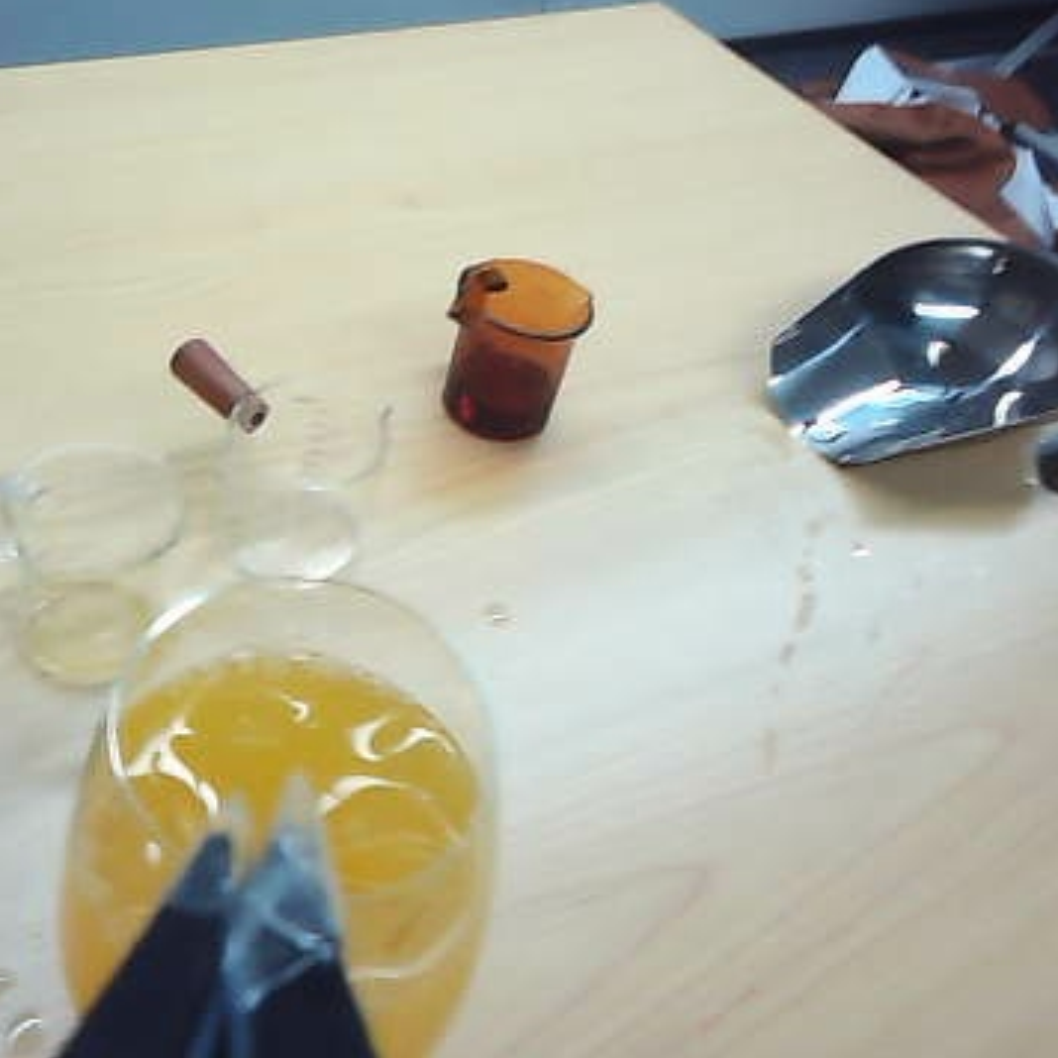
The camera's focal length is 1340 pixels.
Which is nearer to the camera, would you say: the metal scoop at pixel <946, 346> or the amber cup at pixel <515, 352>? amber cup
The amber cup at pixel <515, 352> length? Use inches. 3
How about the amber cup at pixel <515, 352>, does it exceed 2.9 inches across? no
